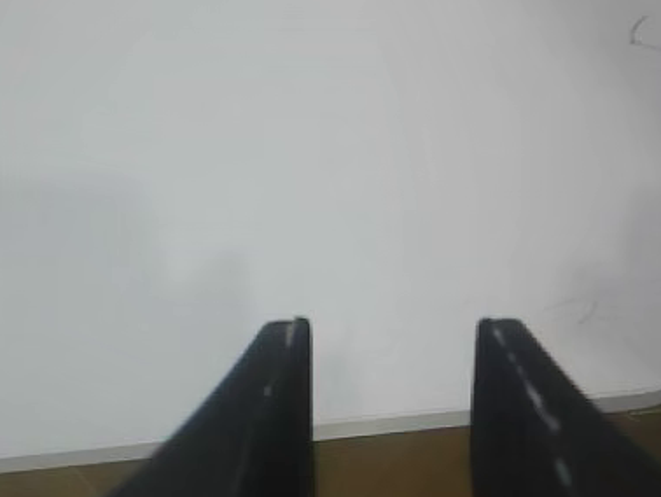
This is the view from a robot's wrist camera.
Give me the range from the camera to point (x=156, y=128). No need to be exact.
14 in

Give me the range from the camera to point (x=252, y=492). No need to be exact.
3 in

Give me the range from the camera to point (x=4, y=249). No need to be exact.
13 in

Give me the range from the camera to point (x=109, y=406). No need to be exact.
12 in

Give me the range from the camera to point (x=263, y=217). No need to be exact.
13 in

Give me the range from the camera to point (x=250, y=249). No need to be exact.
13 in

